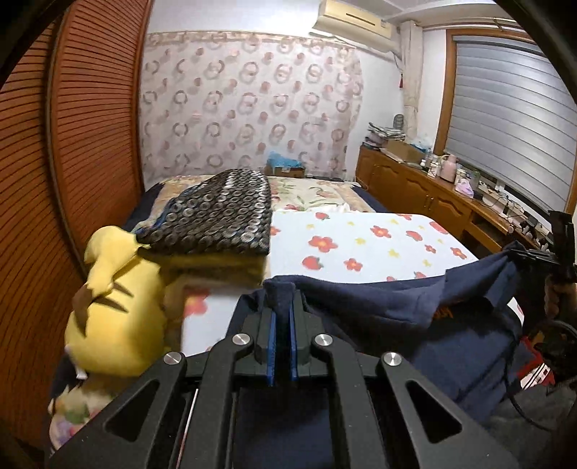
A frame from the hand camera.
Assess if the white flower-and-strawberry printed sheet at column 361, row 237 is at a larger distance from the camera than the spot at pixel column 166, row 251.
yes
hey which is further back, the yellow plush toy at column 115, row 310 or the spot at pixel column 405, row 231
the spot at pixel column 405, row 231
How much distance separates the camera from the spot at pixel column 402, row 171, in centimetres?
159.9 cm
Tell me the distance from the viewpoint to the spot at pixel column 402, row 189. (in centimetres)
163.3 cm
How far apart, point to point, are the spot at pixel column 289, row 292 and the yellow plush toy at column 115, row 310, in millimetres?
363 mm
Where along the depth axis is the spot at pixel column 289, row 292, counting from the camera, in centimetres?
11.3 cm
